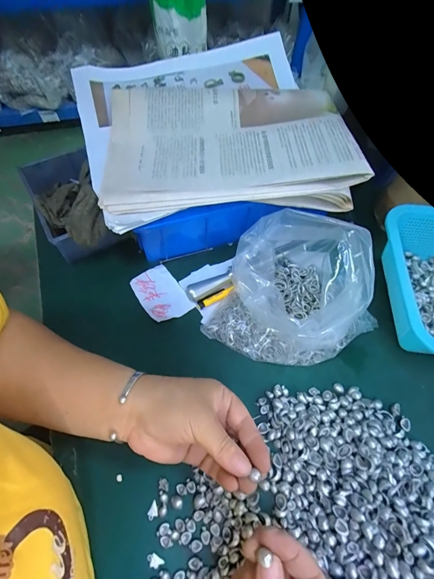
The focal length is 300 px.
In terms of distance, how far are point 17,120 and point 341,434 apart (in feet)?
6.86

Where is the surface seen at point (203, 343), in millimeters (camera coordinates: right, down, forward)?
(-16, 62, 345)

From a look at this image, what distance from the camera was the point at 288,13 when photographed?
1503 millimetres

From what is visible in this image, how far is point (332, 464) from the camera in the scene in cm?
28.7

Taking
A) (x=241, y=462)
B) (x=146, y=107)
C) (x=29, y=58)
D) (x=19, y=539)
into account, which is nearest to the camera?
(x=19, y=539)

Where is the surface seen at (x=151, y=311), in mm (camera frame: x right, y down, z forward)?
(-79, 27, 357)

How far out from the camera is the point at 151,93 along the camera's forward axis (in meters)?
0.38

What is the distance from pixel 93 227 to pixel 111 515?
11.01 inches

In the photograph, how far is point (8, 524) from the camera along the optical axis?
0.15m

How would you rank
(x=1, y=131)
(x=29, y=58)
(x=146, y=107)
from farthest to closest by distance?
(x=1, y=131)
(x=29, y=58)
(x=146, y=107)

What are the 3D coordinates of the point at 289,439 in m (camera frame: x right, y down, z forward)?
(0.071, 0.147, 0.292)

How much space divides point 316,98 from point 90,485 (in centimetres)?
50.1

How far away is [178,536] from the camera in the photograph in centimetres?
25.6

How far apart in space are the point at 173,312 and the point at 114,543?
0.22 m

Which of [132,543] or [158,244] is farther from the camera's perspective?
[158,244]

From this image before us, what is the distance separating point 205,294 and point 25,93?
1778mm

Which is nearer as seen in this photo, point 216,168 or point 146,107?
point 216,168

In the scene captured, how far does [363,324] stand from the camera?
358 millimetres

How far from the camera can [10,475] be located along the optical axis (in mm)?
167

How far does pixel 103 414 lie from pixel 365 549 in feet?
0.80

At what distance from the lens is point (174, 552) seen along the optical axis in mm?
252

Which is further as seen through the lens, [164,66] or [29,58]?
[29,58]

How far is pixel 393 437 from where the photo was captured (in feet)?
0.98
